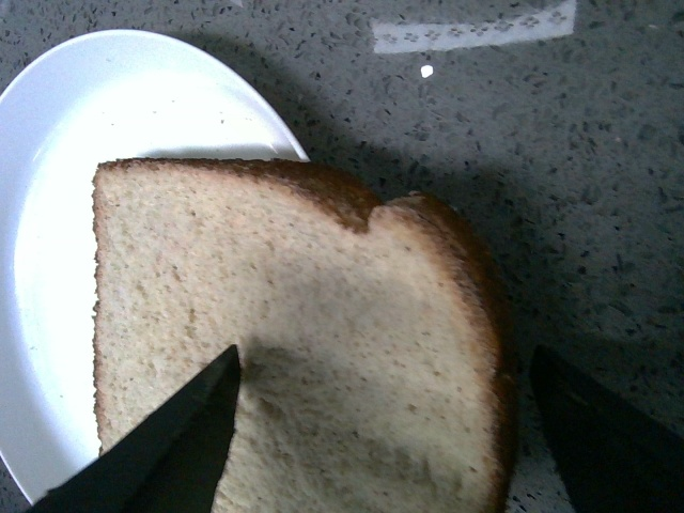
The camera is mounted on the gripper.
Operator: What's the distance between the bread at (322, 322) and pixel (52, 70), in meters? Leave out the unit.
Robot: 0.133
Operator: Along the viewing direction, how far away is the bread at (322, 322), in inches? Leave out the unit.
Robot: 3.5
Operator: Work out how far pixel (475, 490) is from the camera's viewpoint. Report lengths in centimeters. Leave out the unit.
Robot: 7.4
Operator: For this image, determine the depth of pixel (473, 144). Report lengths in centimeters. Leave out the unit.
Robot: 10.4
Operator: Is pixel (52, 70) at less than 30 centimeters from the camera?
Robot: Yes
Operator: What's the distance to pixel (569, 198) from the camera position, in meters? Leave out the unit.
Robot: 0.096
